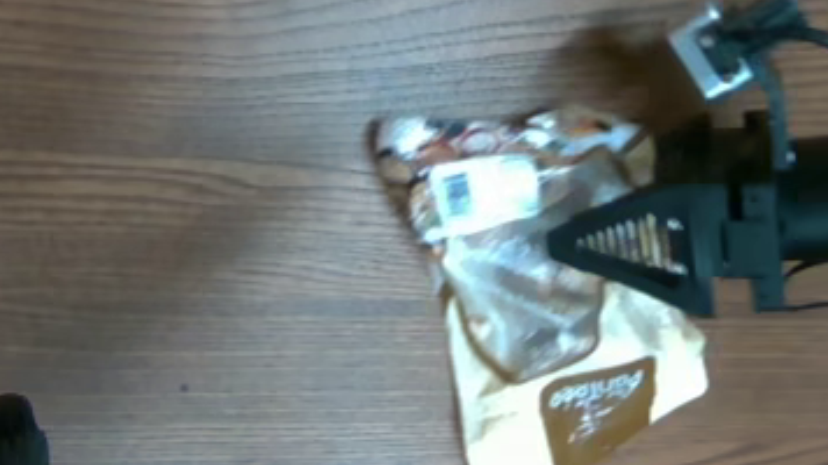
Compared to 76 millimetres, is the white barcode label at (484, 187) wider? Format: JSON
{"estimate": false}
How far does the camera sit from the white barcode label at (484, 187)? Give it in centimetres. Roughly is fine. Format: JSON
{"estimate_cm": 39}
